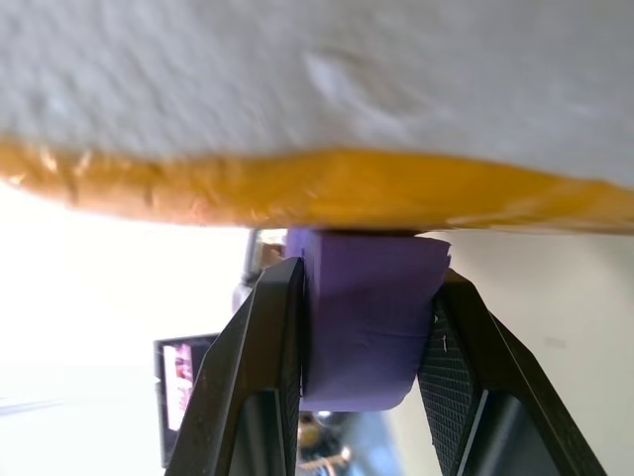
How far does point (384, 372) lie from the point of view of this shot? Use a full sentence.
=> In this image, the depth of point (384, 372) is roughly 82 mm.
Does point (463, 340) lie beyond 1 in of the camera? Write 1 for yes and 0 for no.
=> 1
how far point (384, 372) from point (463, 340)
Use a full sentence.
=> Taking depth into account, point (384, 372) and point (463, 340) are 21 mm apart.
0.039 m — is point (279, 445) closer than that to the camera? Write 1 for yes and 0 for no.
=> 0
